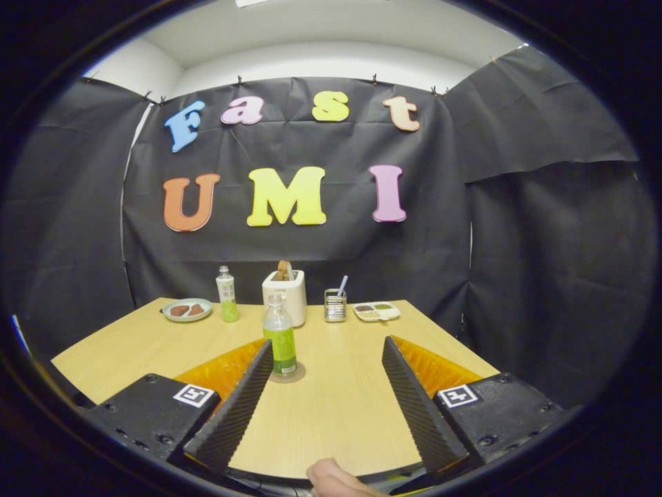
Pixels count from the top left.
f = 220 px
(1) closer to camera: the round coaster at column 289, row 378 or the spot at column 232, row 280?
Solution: The round coaster at column 289, row 378 sits closer.
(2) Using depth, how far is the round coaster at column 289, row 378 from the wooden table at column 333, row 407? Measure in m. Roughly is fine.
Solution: The distance is about 0.13 meters.
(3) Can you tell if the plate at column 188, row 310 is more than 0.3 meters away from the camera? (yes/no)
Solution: Yes.
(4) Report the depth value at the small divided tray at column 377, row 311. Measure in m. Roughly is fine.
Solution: Around 0.77 meters.
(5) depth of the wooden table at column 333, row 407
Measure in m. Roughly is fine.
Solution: The depth is 0.31 meters.
